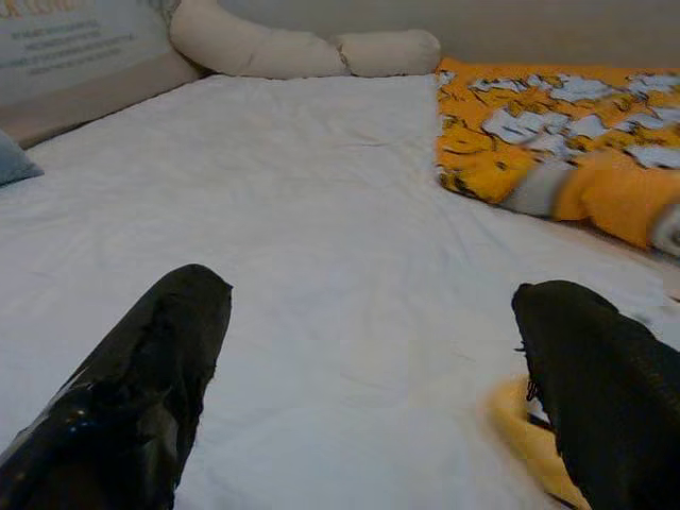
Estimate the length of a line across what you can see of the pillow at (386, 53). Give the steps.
True size ~ 25.6 cm
Edge pixels: (343, 56), (440, 50)
Size in pixels = sqrt((440 - 343)**2 + (56 - 50)**2) = 97 px
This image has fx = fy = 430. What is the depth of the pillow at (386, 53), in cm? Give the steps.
Depth = focal length * true size / size in pixels = 430 * 25.6 / 97 = 113.5 cm
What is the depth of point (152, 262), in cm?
44.9
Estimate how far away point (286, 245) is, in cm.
46.4
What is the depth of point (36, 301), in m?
0.404
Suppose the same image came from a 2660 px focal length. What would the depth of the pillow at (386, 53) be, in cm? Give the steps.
Depth = focal length * true size / size in pixels = 2660 * 25.6 / 97 = 702.0 cm
